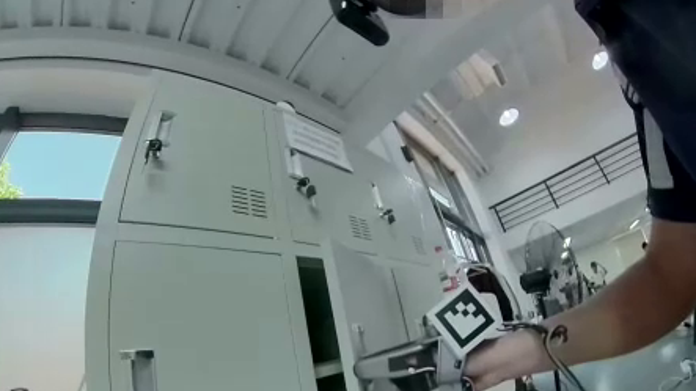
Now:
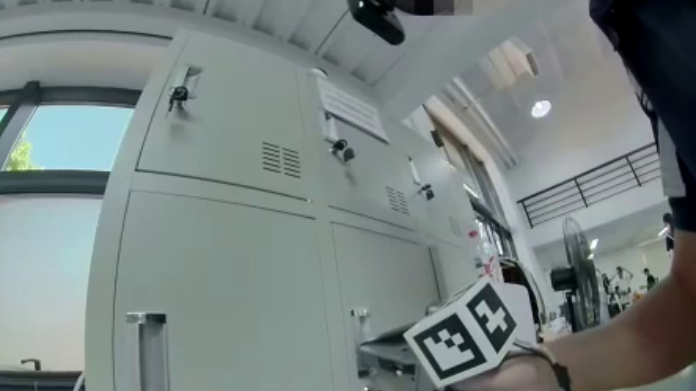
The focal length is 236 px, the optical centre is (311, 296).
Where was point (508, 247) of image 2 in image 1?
[482, 252]
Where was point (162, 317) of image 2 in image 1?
[150, 353]
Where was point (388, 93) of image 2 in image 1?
[358, 114]
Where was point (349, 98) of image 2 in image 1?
[315, 130]
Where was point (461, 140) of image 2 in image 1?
[432, 152]
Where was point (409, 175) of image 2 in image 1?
[372, 200]
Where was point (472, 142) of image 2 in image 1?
[443, 153]
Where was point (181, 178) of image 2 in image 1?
[159, 227]
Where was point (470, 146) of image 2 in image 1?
[441, 158]
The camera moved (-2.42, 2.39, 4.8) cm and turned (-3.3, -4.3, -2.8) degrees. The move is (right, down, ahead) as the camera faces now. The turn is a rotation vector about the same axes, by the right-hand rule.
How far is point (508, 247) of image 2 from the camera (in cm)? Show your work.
Match in image 1: (482, 252)
Lens distortion: too large to triangulate
Depth ≈ 383.8 cm
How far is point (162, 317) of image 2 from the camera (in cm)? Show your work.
Match in image 1: (150, 353)
Lens distortion: too large to triangulate
Depth ≈ 22.5 cm
